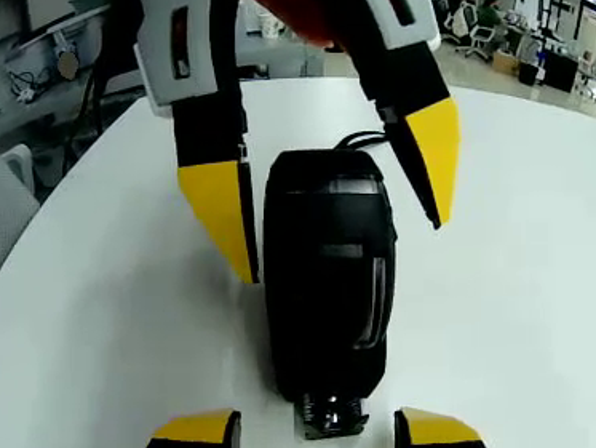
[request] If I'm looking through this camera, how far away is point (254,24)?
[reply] around 98.7cm
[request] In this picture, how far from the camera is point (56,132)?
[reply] around 125.0cm
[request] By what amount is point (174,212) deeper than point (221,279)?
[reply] around 5.0cm
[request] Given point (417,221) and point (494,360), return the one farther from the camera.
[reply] point (417,221)
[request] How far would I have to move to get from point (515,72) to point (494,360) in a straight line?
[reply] around 477.6cm
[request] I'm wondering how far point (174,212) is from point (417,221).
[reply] around 17.2cm
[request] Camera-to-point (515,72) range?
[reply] around 346.4cm
